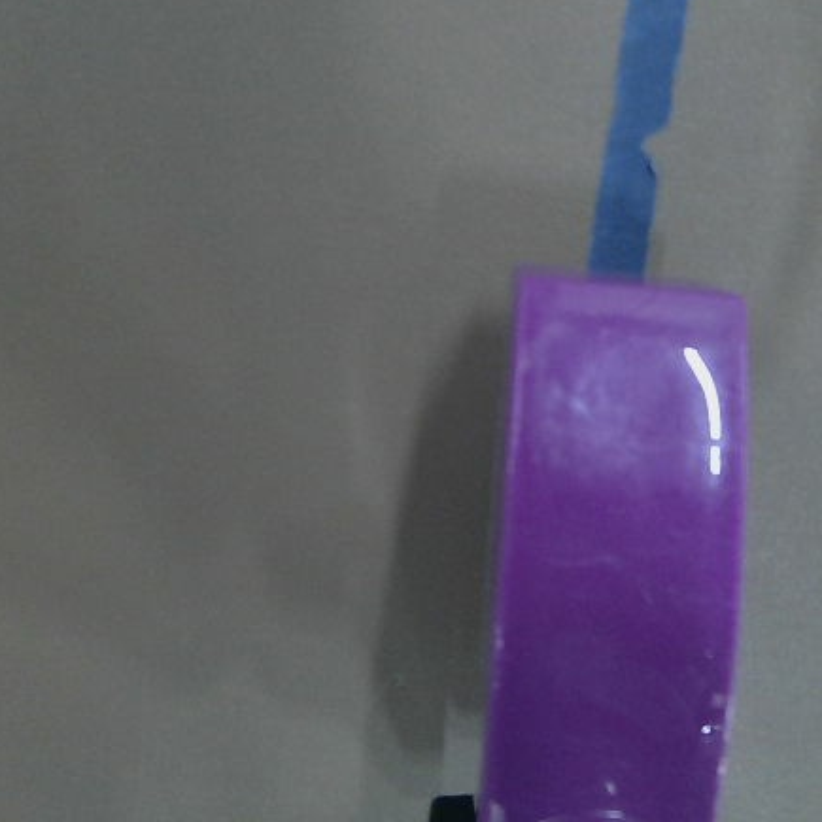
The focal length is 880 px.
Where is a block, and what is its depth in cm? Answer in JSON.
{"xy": [622, 560], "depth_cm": 11.6}
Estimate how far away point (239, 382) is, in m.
0.150
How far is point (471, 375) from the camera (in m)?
0.151
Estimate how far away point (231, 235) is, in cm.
14.5
